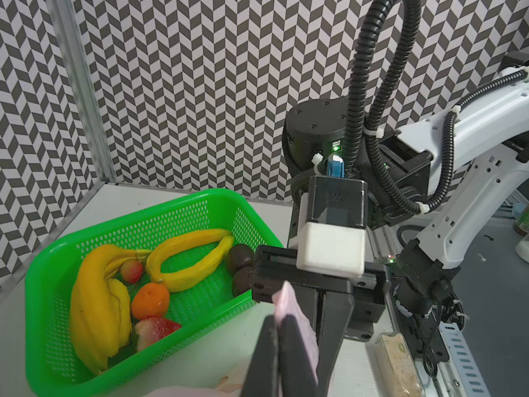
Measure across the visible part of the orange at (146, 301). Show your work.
Physical size ~ 5.9 cm
Opposite edges: (132, 301), (169, 301)
Apparent size = 169 - 132 = 37 px
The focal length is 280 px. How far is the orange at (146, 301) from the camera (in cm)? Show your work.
Depth = focal length * physical size / apparent size = 280 * 5.9 / 37 = 44.6 cm
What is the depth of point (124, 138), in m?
0.75
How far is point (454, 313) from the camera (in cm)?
55.2
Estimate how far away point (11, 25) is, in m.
0.49
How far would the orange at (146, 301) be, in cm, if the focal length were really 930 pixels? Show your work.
Depth = focal length * physical size / apparent size = 930 * 5.9 / 37 = 148.3 cm
